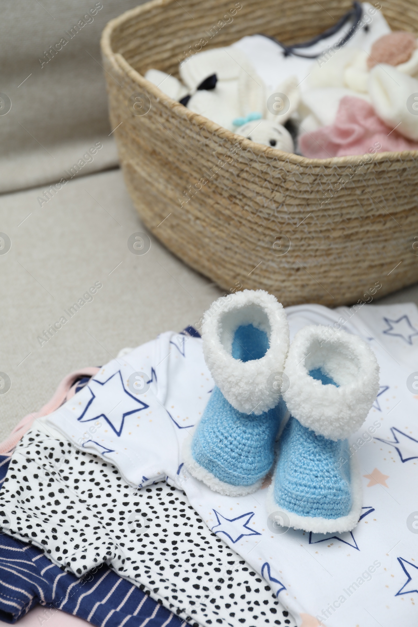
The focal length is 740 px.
(1) Work out how far the toy bunny ear @ 250,90 is from the camera's viewpoint. I need it in centimetres.
Solution: 58
(2) Work out how far the blue crochet baby bootie @ 322,429 is from the camera's viewpoint. I need it in centimetres.
Solution: 39
(3) Work out how far the white fleece bootie cuff @ 254,371 is from the camera's viewpoint. I need it in centimetres.
Solution: 40
